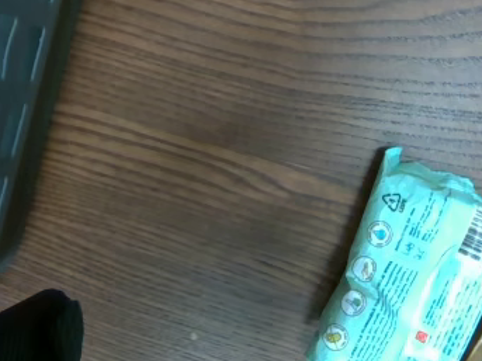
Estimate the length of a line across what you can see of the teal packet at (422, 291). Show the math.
Actual size ~ 7.1 cm
Opposite edges: (349, 261), (480, 316)
Size in pixels = sqrt((480 - 349)**2 + (316 - 261)**2) = 142 px
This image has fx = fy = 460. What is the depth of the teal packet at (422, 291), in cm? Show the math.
Distance from the camera = focal length * actual size / size in pixels = 460 * 7.1 / 142 = 23.0 cm
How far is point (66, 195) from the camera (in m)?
0.261
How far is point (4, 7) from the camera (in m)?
0.174
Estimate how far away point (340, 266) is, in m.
0.254
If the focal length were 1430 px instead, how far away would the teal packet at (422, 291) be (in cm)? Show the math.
Distance from the camera = focal length * actual size / size in pixels = 1430 * 7.1 / 142 = 71.5 cm
